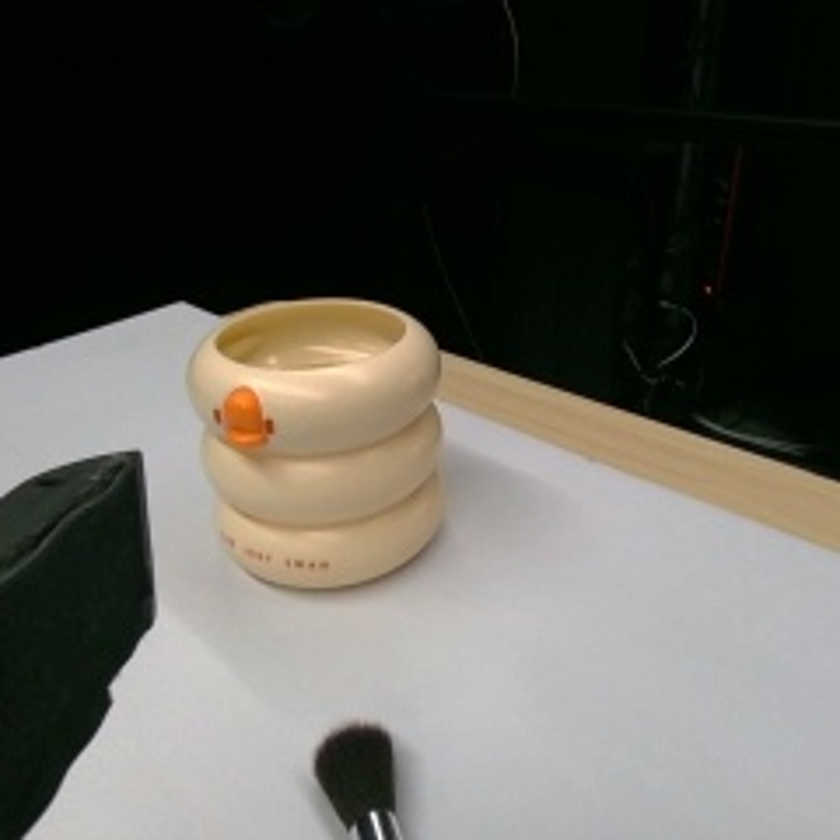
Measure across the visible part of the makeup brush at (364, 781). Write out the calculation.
True size ≈ 2.1 cm
Edge pixels: (324, 786), (394, 778)
Apparent size = sqrt((394 - 324)^2 + (786 - 778)^2) = 70 px
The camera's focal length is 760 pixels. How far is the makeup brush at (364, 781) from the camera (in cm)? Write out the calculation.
Distance from the camera = focal length * true size / apparent size = 760 * 2.1 / 70 = 22.8 cm
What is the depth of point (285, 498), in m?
0.290
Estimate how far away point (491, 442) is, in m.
0.428
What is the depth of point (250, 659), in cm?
28.7
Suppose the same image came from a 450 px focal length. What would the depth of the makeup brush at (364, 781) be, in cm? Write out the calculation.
Distance from the camera = focal length * true size / apparent size = 450 * 2.1 / 70 = 13.5 cm
